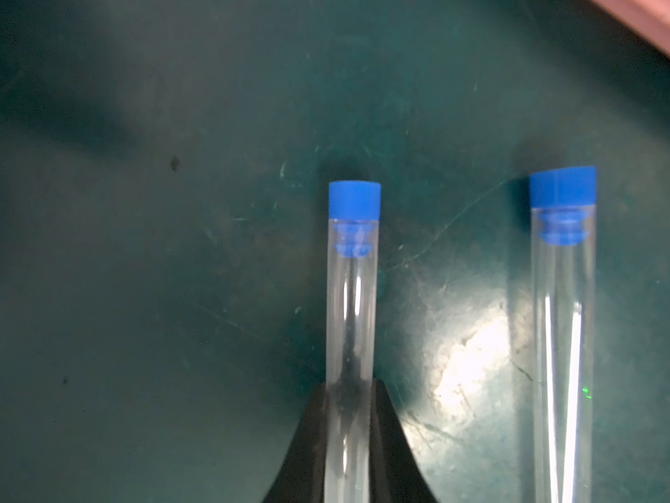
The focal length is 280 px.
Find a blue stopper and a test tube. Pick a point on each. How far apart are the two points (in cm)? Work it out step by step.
Blue stopper: pixel (355, 198), depth ~ 7.7 cm
Test tube: pixel (562, 189), depth ~ 7.4 cm
Offset across the image ~ 5.5 cm
Depth offset = 7.7 - 7.4 = 0.3 cm
Total distance = sqrt(offset across the image**2 + depth offset**2) = sqrt(5.5**2 + 0.3**2) = 5.5 cm
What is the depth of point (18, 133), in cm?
8.8
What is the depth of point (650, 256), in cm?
8.5
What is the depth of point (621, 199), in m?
0.084
